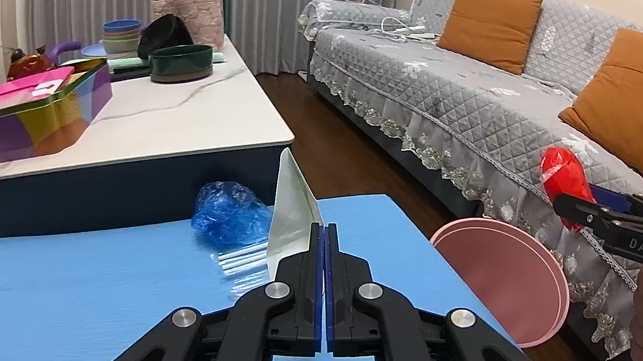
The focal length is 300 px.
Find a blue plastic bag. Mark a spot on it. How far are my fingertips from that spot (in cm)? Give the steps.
Where the fingertips would meet: pixel (324, 235), depth ~ 13.1 cm
Blue plastic bag: pixel (228, 218), depth ~ 30.5 cm
Forward = object depth - fingertip depth = 30.5 - 13.1 = 17.4 cm
Right of the fingertips ~ -10.3 cm
Down from the fingertips ~ 3.1 cm
Straight-line distance = sqrt(forward**2 + right**2 + down**2) = sqrt(17.4**2 + (-10.3)**2 + 3.1**2) = 20.5 cm
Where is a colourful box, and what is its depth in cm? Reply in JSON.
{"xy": [86, 96], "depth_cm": 32.6}
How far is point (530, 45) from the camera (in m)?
1.034
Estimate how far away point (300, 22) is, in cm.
168.1
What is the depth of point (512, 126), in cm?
57.8
